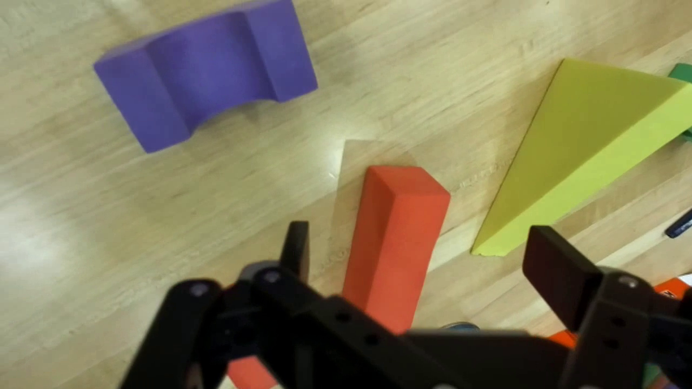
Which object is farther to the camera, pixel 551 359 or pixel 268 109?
pixel 268 109

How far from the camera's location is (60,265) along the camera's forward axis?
20.4cm

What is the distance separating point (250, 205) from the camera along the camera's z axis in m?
0.224

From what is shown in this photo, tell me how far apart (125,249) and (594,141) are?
26.4 centimetres

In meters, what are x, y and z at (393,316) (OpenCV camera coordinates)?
(0.029, 0.076, 0.247)

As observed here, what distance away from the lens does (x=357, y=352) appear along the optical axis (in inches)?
3.10

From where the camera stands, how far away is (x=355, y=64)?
0.207 meters

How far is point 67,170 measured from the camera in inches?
7.26

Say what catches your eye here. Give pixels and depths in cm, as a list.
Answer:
- red foam-like bar [398, 243]: 22.0 cm
- yellow foam-like wedge [576, 140]: 23.4 cm

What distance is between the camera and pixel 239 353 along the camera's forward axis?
4.46 inches

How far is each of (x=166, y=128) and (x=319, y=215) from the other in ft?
0.362

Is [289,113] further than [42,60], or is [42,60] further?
[289,113]

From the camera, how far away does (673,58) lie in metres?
0.282

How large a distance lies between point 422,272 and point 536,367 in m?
0.154

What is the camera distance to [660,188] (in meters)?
0.352

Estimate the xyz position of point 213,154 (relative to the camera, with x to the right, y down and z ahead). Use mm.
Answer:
(-68, -20, 204)

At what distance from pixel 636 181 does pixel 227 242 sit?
33.2 cm

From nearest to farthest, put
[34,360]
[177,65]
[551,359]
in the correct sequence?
1. [551,359]
2. [177,65]
3. [34,360]
